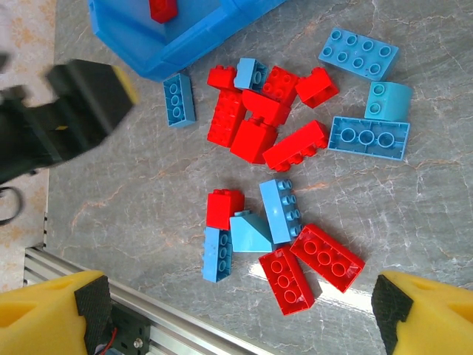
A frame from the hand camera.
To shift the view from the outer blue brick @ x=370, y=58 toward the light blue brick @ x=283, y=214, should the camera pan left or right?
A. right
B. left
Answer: B
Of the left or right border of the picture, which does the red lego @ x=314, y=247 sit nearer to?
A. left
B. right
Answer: B
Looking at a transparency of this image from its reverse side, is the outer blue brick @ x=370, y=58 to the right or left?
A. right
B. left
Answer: B
